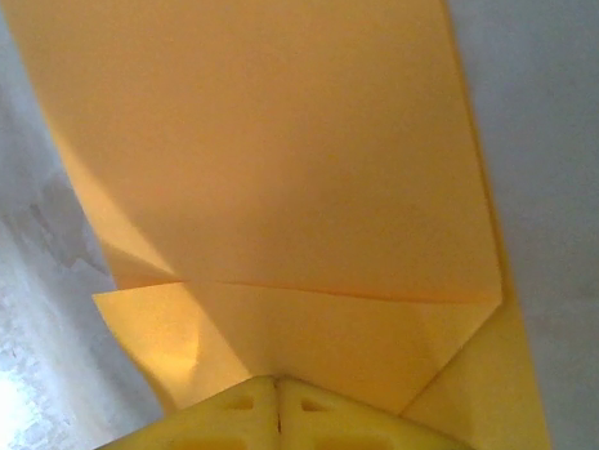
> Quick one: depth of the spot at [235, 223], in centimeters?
8.3 centimeters
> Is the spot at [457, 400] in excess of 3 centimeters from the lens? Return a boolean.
true
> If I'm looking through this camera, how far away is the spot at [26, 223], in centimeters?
16.5 centimeters
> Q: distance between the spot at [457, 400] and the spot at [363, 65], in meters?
0.043 meters
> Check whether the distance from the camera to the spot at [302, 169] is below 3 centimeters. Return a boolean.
false
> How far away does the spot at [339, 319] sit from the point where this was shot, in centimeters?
7.5 centimeters
